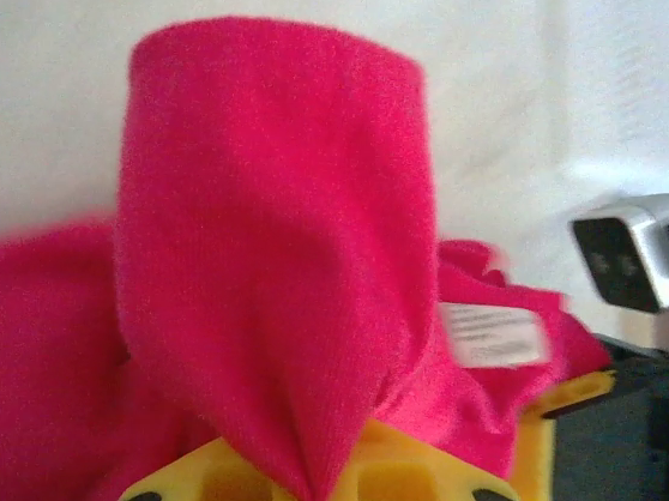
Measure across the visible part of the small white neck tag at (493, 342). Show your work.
Real span ≈ 1.8 cm
Edge pixels: (493, 306), (493, 367)
Apparent span = 367 − 306 = 61 px
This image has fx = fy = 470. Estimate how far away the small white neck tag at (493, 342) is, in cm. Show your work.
Depth = focal length × real span / apparent span = 470 × 1.8 / 61 = 13.9 cm
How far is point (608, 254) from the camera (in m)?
0.197
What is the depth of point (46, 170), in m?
0.134
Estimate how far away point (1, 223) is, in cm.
12.6
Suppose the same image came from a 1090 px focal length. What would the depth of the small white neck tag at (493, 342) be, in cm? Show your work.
Depth = focal length × real span / apparent span = 1090 × 1.8 / 61 = 32.2 cm
